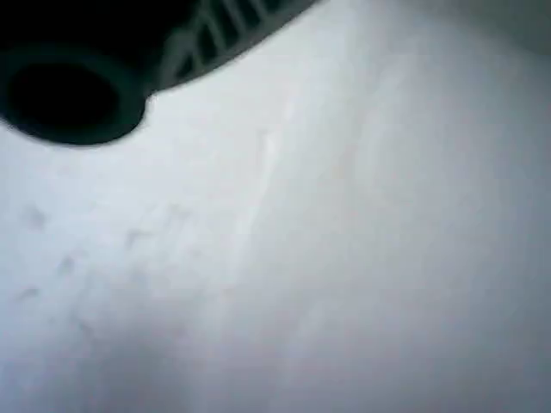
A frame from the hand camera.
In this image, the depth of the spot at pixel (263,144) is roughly 195 mm.
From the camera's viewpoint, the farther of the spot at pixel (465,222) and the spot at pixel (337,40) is the spot at pixel (465,222).
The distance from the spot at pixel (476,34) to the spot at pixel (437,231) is 102 mm.
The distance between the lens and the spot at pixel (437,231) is 215 mm.
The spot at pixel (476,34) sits 193 mm from the camera.
